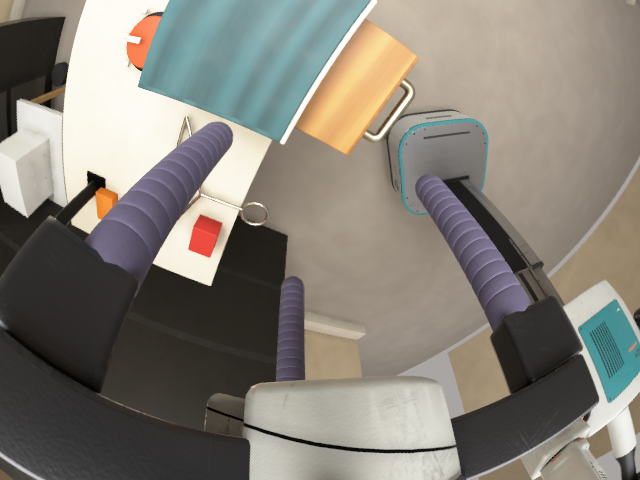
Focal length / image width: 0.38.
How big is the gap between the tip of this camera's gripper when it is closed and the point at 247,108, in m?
0.173

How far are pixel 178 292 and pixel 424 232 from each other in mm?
1565

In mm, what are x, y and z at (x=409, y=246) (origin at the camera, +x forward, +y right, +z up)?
(1708, 663, -48)

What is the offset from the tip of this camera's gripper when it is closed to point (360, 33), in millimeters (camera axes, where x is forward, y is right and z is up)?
(60, 49, 213)

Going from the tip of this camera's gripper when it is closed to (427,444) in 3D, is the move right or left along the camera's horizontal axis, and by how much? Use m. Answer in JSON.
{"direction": "right", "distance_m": 0.022}

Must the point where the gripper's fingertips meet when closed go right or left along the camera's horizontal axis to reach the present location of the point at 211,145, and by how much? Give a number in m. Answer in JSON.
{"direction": "left", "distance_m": 0.038}

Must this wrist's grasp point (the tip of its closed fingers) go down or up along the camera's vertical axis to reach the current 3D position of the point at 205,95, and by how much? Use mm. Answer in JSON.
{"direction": "up", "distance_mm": 141}

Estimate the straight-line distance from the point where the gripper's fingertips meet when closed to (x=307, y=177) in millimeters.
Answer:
1223

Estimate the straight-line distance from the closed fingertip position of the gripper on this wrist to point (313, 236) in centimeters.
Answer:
146.2

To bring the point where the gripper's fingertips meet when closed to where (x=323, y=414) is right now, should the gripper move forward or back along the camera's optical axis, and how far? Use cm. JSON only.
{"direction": "back", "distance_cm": 10.7}

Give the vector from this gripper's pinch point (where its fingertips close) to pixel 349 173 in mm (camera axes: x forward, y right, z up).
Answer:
(1171, 168, 352)

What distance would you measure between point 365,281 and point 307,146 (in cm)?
120.1

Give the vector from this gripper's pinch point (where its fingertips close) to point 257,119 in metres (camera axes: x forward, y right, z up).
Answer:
(0.101, -0.067, 0.115)

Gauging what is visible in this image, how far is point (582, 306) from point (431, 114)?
40.03 inches

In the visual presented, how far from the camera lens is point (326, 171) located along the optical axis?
4.256 ft

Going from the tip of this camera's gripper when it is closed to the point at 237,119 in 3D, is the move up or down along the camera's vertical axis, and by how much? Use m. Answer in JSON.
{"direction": "up", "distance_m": 0.116}

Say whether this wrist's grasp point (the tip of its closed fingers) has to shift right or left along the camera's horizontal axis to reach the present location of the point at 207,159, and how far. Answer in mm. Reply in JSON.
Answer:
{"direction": "left", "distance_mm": 36}

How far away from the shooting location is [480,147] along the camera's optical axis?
3.076 feet

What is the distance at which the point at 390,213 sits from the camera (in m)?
1.505

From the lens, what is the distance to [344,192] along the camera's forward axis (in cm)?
139.1
